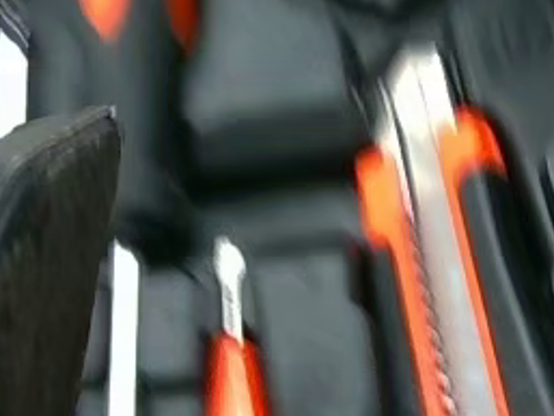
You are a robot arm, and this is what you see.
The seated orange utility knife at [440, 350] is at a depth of 0.17 m.
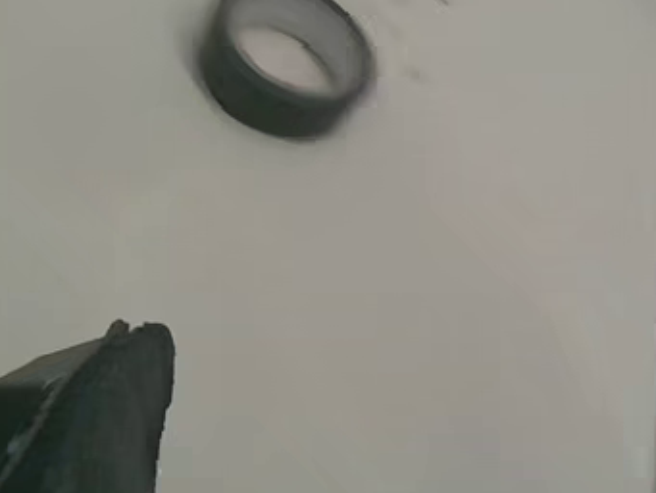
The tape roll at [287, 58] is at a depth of 0.24 m.
